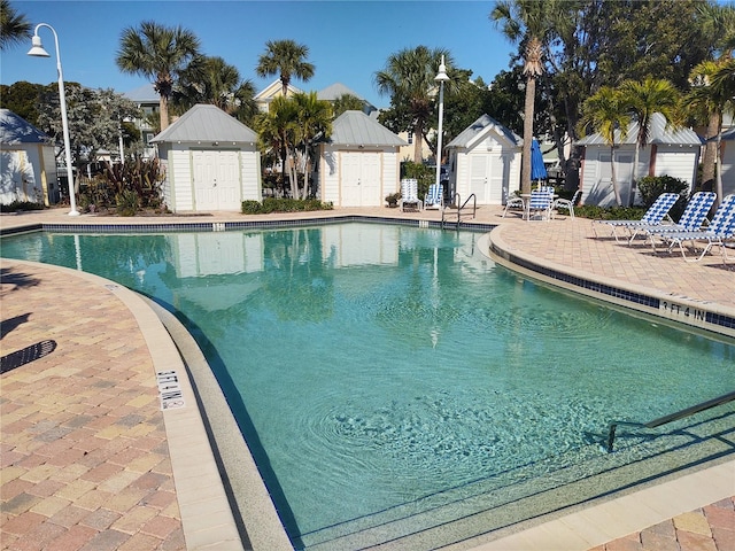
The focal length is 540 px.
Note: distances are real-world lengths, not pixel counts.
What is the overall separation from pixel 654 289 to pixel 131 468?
7.37 metres

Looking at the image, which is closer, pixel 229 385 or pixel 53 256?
pixel 229 385

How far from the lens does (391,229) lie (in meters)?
17.8

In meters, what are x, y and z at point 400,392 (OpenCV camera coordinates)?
(0.32, 1.15, 5.28)

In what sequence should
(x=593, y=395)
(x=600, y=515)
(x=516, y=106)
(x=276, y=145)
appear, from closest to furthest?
(x=600, y=515) → (x=593, y=395) → (x=276, y=145) → (x=516, y=106)

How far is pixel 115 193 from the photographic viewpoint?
790 inches

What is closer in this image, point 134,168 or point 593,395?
point 593,395

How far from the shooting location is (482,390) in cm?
531

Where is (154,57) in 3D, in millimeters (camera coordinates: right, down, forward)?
(-8814, -9004, 22203)

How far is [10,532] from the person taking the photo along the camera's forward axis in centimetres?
276

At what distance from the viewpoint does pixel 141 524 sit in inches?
111

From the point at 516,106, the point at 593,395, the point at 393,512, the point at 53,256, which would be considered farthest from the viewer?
the point at 516,106

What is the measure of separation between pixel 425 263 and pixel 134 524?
960 centimetres

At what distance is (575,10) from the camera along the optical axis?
24.7m

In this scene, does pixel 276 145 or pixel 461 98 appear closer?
pixel 276 145

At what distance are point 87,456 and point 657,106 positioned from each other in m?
16.7

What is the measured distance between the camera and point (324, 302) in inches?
342

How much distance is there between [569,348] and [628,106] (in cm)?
1188

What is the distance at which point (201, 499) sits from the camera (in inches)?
117

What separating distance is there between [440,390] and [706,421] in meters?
2.28

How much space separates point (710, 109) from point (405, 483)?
44.0 ft

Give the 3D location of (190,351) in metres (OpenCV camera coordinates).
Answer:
(-1.99, 0.86, 6.02)

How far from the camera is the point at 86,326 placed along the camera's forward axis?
20.5 feet
